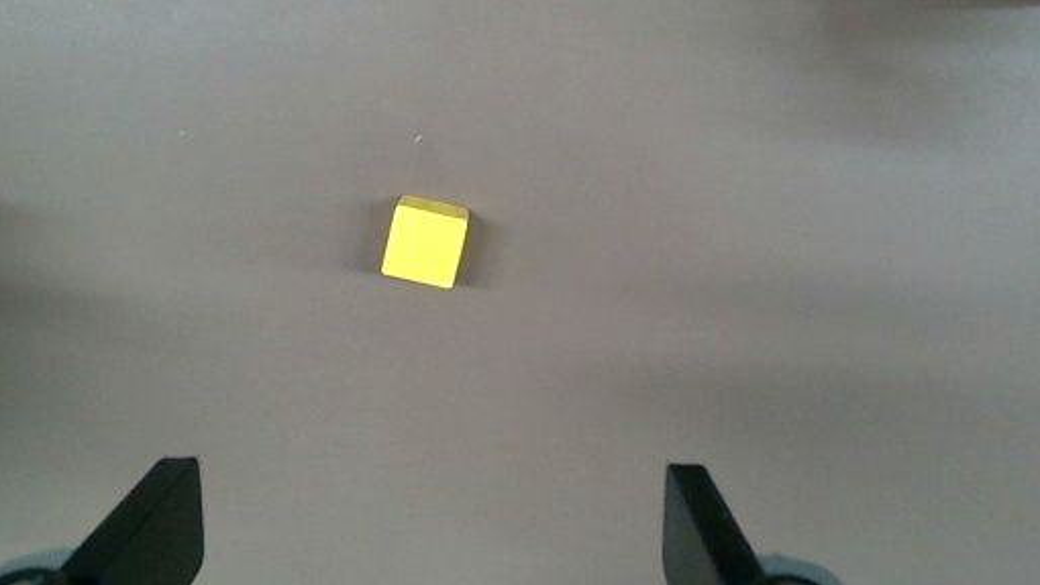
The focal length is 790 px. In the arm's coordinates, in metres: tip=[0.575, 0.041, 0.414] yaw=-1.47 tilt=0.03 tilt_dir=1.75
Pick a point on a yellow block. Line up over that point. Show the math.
Yellow block: pixel (427, 239)
Spot straight below the gripper: (487, 209)
Offset right in the picture ≈ -0.040 m
Offset up in the picture ≈ -0.013 m
Picture right, in the arm's axes = (cos(yaw), sin(yaw)) = (cos(-1.47), sin(-1.47)) = (0.101, -0.995)
Picture up, in the arm's axes = (-sin(yaw), cos(yaw)) = (0.995, 0.101)
Move = offset right × picture right + offset up × picture up = -0.040 × (0.101, -0.995) + (-0.013) × (0.995, 0.101) = (-0.017, 0.038) m
New position = tip + move = (0.575, 0.041) + (-0.017, 0.038) = (0.558, 0.079) m
Distance to move = √((-0.017)² + 0.038²) = 0.042 m
Lined up before moving (within 0.02 m)? 0.042 ≥ 0.02, so no
